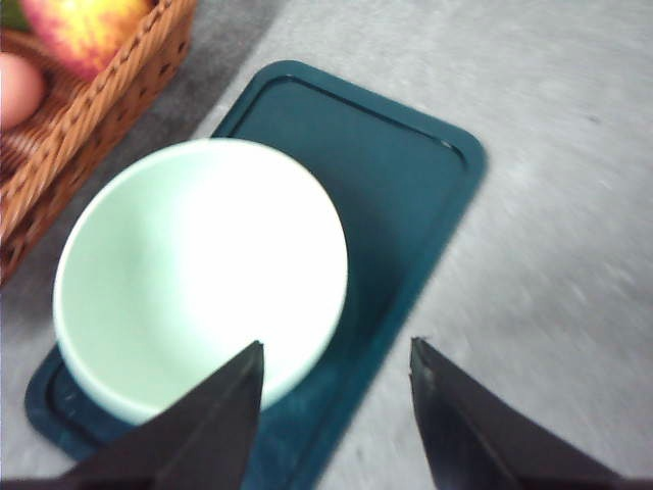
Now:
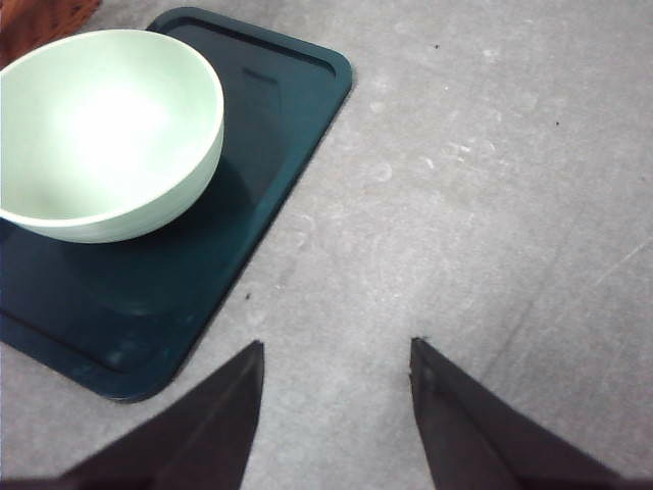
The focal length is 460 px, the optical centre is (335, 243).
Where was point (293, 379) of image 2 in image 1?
out of view
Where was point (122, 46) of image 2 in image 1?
[229, 163]
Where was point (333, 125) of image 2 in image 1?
[461, 232]
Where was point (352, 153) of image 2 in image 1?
[485, 275]
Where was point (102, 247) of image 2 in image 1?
hidden
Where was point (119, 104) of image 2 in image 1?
[223, 218]
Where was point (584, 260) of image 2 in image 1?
out of view
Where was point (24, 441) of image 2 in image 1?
out of view
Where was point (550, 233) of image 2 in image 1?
out of view
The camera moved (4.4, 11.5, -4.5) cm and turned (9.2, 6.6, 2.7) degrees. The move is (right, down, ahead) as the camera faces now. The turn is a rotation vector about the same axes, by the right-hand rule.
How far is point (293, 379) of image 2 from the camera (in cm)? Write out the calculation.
In image 1: out of view, so can't triangulate
Estimated depth: about 23.7 cm
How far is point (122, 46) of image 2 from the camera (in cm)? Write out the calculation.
In image 1: (229, 163)
Lens distortion: small
Without the rotation = (229, 163) rotated by (-9.2, -6.6, -2.7) degrees = (171, 243)
Parallax in y = 243 - 46 = 197 px
Pixels from centre = 243 - 243 = 0 px
Depth = (focal length * move down - pixels from centre * move ahead) / parallax = (460 * 11.5 - 0 * (-4.5)) / 197 = (5290 - 0) / 197 = 5290 / 197 = 26.9 cm
